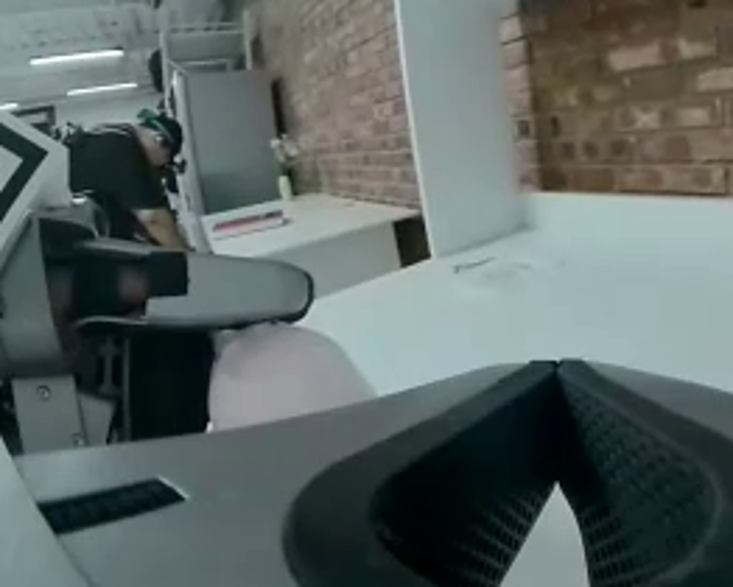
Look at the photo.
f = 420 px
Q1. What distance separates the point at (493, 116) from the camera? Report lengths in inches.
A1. 30.8 inches.

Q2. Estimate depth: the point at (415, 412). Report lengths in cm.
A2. 9.8 centimetres.

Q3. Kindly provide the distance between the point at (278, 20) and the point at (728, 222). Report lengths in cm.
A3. 262.0 centimetres.

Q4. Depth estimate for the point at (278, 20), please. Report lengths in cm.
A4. 232.1 centimetres.

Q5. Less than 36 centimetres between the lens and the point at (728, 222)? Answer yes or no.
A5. No.

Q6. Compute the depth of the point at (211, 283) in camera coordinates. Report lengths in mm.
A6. 203 millimetres.

